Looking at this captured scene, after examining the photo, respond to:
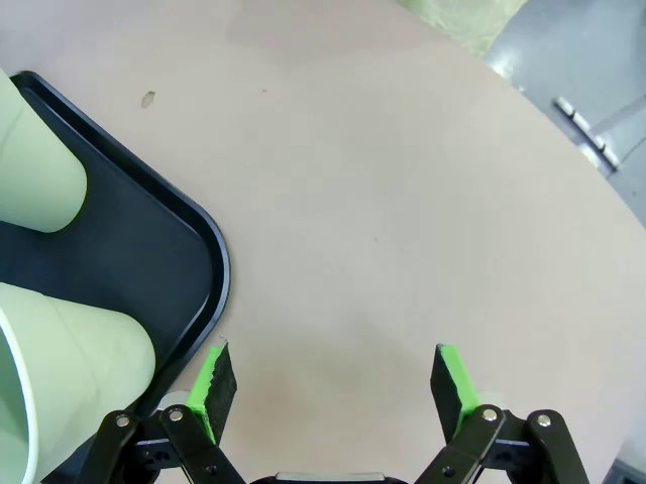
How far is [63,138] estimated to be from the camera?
24.2 centimetres

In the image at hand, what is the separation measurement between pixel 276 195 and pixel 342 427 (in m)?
0.172

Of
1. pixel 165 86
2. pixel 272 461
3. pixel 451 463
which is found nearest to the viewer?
pixel 451 463

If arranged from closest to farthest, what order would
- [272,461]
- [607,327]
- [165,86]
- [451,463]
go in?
[451,463] < [272,461] < [165,86] < [607,327]

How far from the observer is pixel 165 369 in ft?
0.747

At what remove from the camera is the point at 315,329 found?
0.817 ft

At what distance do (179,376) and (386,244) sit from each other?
0.175m

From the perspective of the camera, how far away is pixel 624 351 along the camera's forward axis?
0.284 meters

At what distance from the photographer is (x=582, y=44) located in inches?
59.24

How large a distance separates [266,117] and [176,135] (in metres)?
0.072

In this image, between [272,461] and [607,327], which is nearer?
[272,461]

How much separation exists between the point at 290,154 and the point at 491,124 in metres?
0.185

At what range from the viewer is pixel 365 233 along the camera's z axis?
0.865ft

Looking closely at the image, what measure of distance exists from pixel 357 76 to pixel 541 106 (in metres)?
1.528

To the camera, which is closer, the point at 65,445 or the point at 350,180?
the point at 65,445

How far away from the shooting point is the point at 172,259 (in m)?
0.241

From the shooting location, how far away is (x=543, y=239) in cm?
28.4

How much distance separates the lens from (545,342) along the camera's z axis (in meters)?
0.271

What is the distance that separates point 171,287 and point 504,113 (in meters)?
0.323

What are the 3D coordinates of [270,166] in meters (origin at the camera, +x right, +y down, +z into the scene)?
(-0.040, -0.066, 0.262)

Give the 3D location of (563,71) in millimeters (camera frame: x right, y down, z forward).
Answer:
(1229, -958, 1425)

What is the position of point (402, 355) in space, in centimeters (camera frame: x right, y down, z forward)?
(5.6, 7.1, 25.4)

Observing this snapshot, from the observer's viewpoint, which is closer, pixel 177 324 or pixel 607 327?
pixel 177 324
